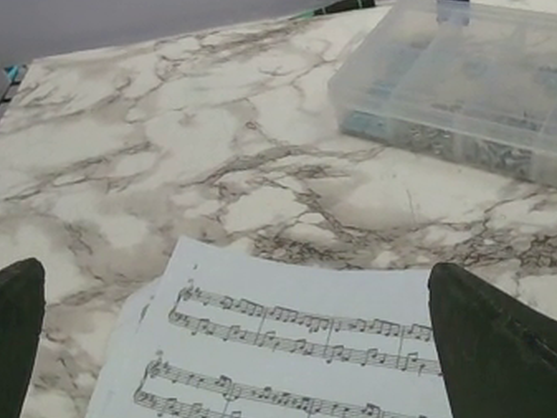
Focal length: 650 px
Input: Between pixel (45, 98) and pixel (58, 174), what's closest to the camera?
Output: pixel (58, 174)
Input: Distance of pixel (266, 197) from the lens? Report lengths in cm. No need to be exact. Spell it out.
Output: forty-six centimetres
Input: How far into the scene is pixel (404, 17), counting from the camera? Report lengths in cm. No need to be exact. Spell it out.
Output: fifty-one centimetres
Input: Pick the farther one: pixel (415, 70) or pixel (242, 370).
Output: pixel (415, 70)
